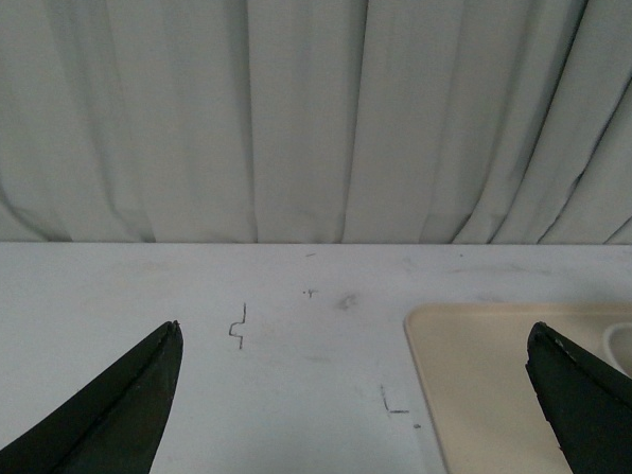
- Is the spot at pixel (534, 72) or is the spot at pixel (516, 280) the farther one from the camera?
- the spot at pixel (516, 280)
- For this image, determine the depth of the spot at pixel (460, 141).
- roughly 508 mm
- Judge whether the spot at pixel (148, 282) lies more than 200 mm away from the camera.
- yes
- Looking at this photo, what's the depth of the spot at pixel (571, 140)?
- roughly 506 mm
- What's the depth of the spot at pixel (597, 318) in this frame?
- roughly 492 mm
